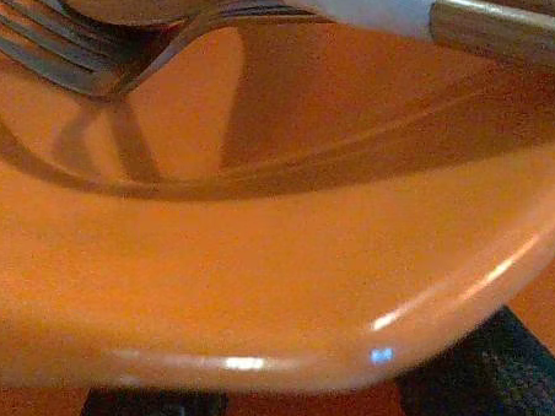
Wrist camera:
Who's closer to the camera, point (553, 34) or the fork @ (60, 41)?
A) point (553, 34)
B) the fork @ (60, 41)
A
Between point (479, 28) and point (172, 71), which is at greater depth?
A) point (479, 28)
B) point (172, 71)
B
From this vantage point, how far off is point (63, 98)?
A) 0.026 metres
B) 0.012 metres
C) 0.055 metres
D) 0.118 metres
D
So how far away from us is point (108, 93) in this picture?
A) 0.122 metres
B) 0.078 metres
A
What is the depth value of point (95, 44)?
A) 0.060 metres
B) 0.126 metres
B
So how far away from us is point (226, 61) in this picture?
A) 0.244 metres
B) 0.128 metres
B
